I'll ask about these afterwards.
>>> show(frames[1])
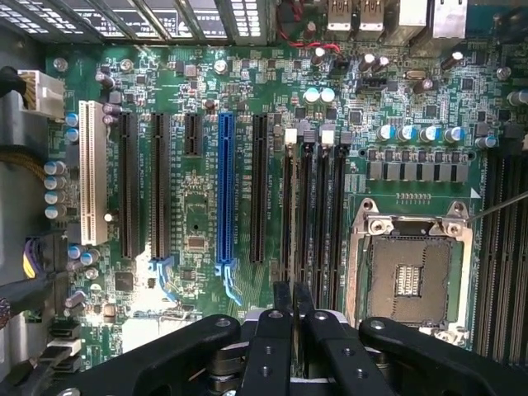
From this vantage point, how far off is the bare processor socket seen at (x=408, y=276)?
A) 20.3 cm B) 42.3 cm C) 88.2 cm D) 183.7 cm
A
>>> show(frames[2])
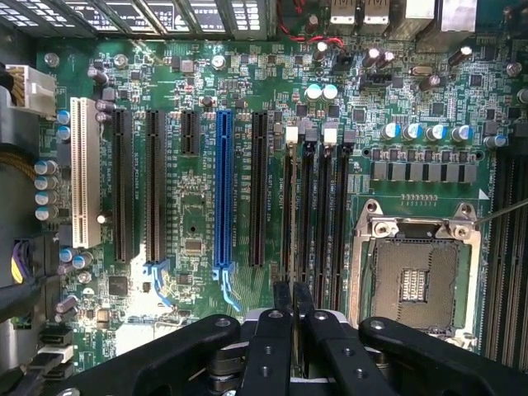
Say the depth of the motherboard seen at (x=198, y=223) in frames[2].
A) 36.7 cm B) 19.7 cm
B
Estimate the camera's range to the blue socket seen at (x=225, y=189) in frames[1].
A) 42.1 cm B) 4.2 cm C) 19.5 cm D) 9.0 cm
C
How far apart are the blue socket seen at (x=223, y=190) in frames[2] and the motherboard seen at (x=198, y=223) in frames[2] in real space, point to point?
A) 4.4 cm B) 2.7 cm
B
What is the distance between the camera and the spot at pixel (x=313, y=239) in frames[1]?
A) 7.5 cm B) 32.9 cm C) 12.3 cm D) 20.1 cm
D
